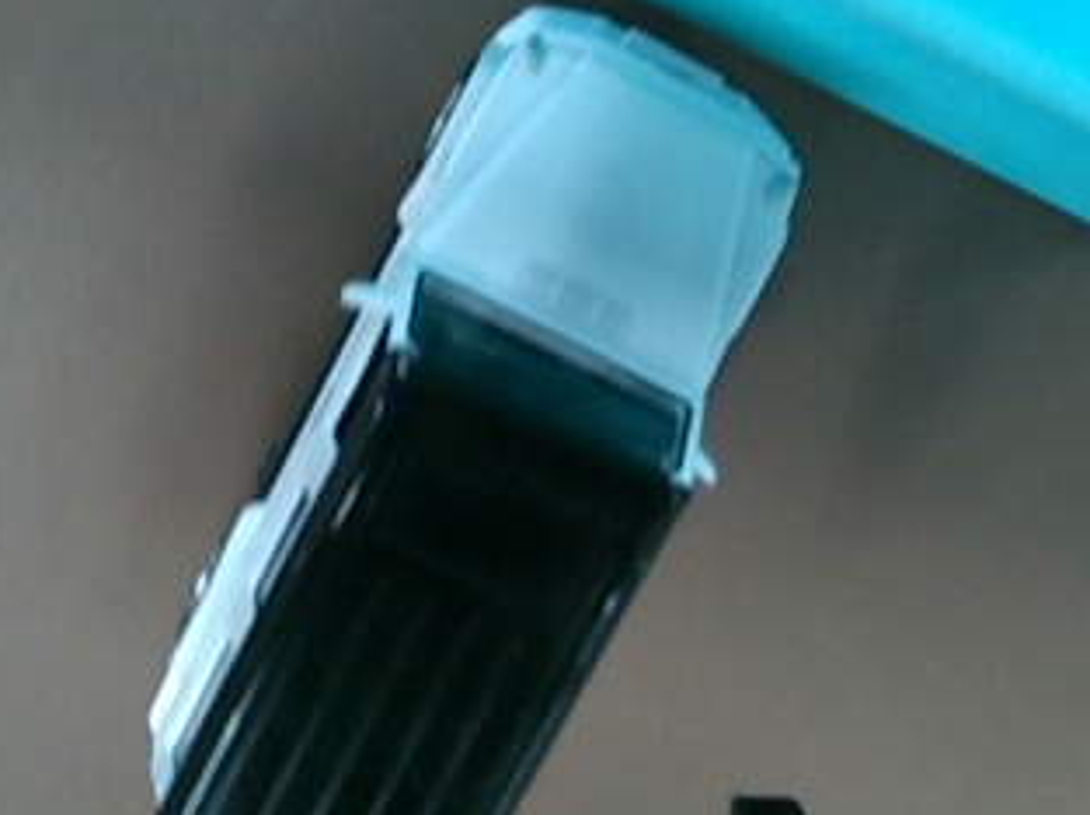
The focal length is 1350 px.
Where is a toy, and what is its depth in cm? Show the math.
Location: (478, 485)
Endpoints: (315, 393), (645, 575)
Span in pixels = √((645 − 315)² + (575 − 393)²) = 377 px
Actual span ≈ 5.2 cm
Distance = focal length × actual span / span in pixels = 1350 × 5.2 / 377 = 18.6 cm
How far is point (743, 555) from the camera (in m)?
0.223
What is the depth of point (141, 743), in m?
0.221
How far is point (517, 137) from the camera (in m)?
0.182
